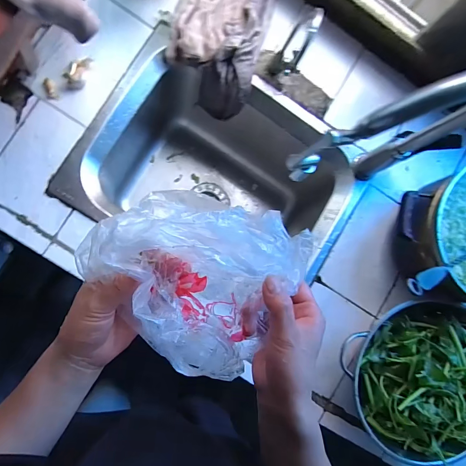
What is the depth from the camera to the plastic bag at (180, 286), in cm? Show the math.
Edges: (80, 242), (253, 357)
Real size parallel to the image plane ~ 17.9 cm
Size in the image = sqrt((253 - 80)**2 + (357 - 242)**2) = 208 px
Focal length ~ 320 px
Depth = focal length * real size / size in the image = 320 * 17.9 / 208 = 27.5 cm
